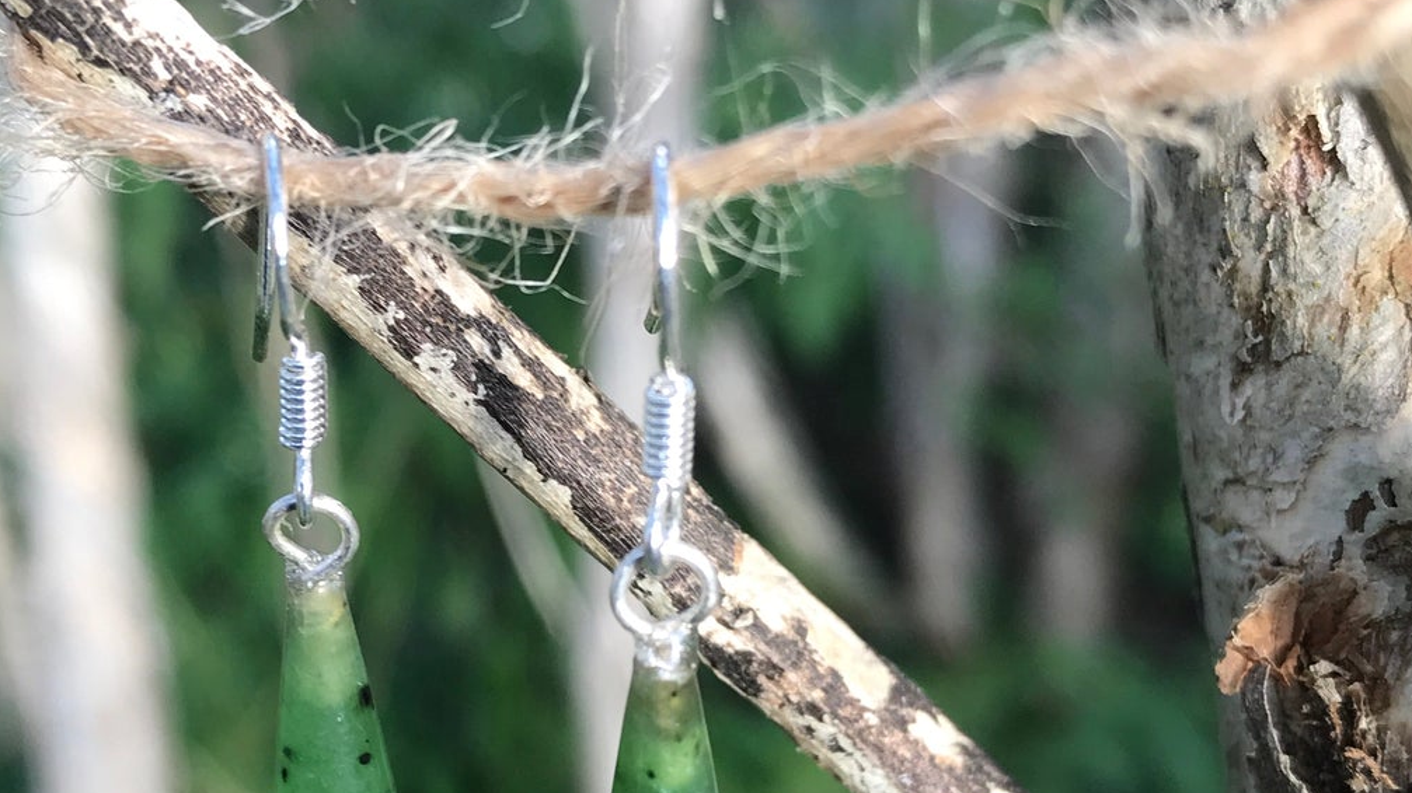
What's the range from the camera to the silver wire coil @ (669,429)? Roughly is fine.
10 cm.
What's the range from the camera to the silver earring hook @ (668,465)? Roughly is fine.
10 cm.
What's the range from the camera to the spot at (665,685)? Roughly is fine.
10 cm.
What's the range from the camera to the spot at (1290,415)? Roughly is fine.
10 cm.
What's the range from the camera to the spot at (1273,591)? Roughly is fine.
10 cm.
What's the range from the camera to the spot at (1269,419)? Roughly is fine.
11 cm.
